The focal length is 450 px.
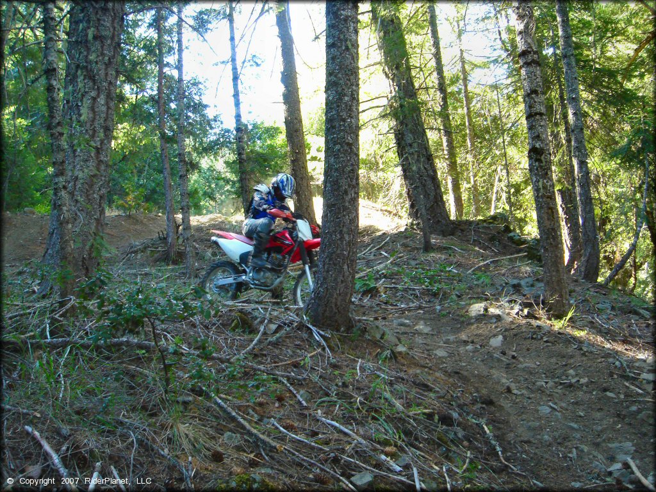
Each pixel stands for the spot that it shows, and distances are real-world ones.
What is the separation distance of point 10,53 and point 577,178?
9.26m

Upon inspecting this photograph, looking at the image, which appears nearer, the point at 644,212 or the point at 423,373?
the point at 423,373

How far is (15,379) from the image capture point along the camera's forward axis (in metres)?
3.36

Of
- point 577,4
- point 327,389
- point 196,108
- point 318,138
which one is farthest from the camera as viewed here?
point 318,138

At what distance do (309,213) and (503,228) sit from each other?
5.18 meters

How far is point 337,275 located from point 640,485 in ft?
10.7

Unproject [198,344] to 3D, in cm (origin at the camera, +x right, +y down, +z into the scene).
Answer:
(-130, 98, 449)

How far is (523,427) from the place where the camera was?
14.5 ft

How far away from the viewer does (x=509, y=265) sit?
31.8 feet

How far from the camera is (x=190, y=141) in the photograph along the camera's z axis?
16703 millimetres

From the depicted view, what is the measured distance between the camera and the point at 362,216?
14.0 metres

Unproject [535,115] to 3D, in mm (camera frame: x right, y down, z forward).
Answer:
(2967, -1861, 6410)

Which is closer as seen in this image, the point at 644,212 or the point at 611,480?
the point at 611,480

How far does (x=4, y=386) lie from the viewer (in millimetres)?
3268

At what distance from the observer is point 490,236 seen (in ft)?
38.0

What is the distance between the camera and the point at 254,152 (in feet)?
44.2

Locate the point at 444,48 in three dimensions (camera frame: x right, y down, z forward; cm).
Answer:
(422, -717, 1630)

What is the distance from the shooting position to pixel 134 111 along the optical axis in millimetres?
13680

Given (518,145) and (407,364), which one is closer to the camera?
(407,364)

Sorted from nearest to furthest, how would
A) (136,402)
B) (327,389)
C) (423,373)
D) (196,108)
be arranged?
(136,402) → (327,389) → (423,373) → (196,108)

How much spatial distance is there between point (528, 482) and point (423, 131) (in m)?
9.35

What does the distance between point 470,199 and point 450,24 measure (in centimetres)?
2259

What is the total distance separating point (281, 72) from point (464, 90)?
11.8 metres
